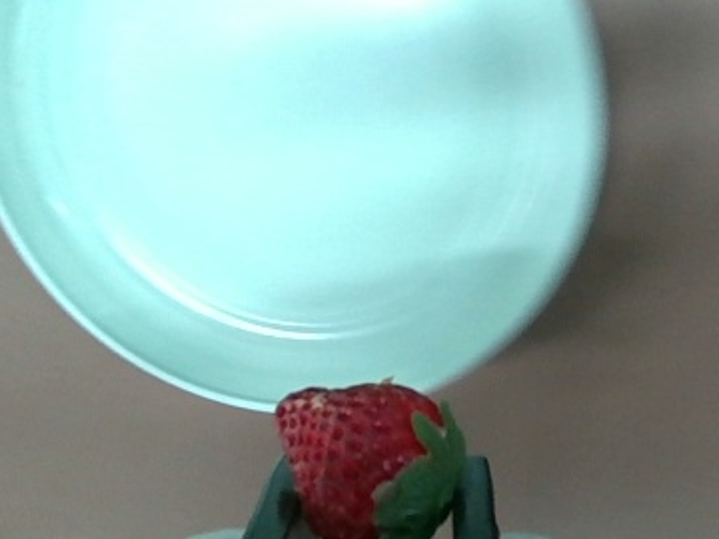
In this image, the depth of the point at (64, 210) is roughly 27.0 cm.
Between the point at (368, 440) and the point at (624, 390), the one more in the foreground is the point at (368, 440).
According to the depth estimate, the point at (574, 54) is 21.1 cm from the camera.
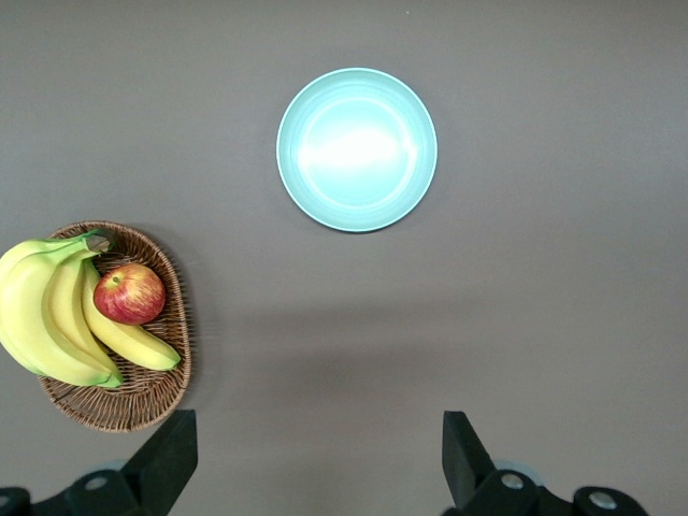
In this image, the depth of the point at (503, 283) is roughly 55.1 cm.
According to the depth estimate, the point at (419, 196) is 52.2 cm from the camera.
